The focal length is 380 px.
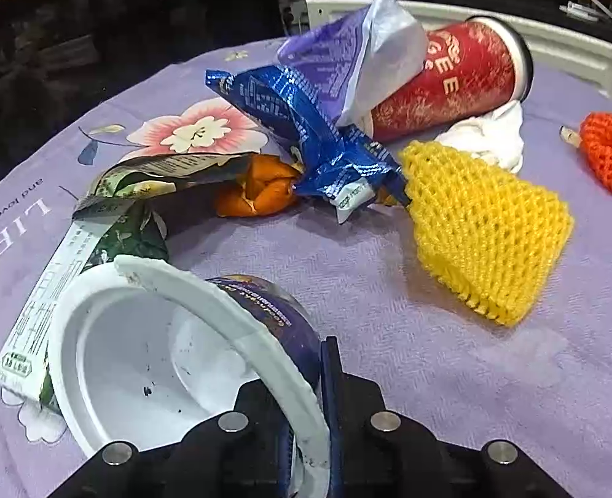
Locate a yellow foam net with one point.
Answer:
[486,234]

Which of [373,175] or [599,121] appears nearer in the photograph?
[373,175]

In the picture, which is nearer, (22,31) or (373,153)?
(373,153)

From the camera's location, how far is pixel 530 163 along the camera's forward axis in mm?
237

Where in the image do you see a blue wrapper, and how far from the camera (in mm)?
(308, 129), 189 mm

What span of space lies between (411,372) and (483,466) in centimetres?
8.9

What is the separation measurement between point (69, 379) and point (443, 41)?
0.294m

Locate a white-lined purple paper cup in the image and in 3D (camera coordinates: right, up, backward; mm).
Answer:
[137, 364], at (-60, -41, -120)

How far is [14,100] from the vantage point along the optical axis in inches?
42.78

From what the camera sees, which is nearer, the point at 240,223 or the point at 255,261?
the point at 255,261

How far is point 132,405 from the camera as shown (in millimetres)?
120

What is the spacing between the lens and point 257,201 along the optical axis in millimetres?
221

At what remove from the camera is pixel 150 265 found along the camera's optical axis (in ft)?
0.263

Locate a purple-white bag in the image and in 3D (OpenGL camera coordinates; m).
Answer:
(358, 49), at (0.029, 0.112, -0.189)

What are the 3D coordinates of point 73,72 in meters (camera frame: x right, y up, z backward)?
(-1.109, 0.844, -1.404)

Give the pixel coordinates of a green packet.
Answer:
[123, 204]

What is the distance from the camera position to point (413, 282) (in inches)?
7.18

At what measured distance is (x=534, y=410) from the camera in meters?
0.126

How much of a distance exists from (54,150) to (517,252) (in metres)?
0.476

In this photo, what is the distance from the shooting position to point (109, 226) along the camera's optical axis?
0.168 metres

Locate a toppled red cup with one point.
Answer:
(443, 86)

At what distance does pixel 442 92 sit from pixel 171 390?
0.791 feet

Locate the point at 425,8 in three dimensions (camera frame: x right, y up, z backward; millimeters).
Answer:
(250, 509, -650)
